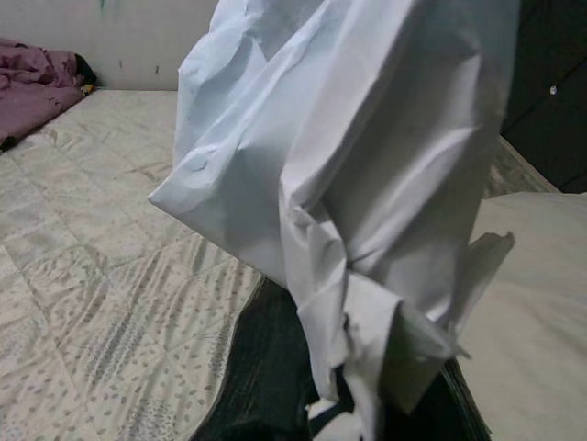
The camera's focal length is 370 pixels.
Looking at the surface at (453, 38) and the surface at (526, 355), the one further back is the surface at (526, 355).
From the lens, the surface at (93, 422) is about 40.1 centimetres away.
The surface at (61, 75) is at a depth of 113.3 centimetres.
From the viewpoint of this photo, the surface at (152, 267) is 58.6 centimetres away.
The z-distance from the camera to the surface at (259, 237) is 7.0 centimetres.
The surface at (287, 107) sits 6.8 centimetres from the camera.
